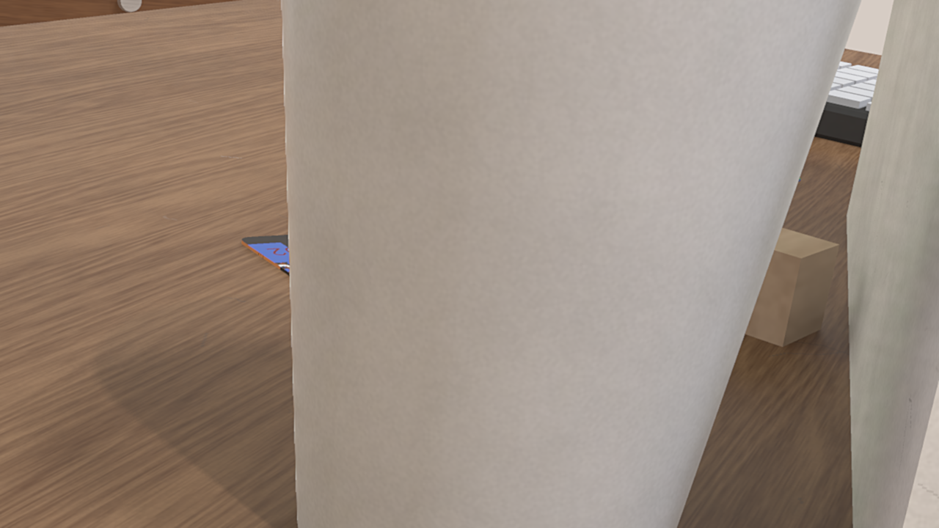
Question: Roughly how far is the spot at (717,438) from the spot at (302,415) in the actual scene?
(1) 101 mm
(2) 212 mm
Answer: (1)

Question: How much distance lies between the spot at (770,280) and the spot at (586,346), point to point?
(1) 163 mm
(2) 344 mm
Answer: (1)

Question: Does the spot at (302,415) sit beyond the 90 mm mark from the camera?
(1) Yes
(2) No
Answer: (1)

Question: Please report the distance between the lens and the spot at (717,438).
(1) 285 mm
(2) 149 mm
(3) 78 mm
Answer: (1)

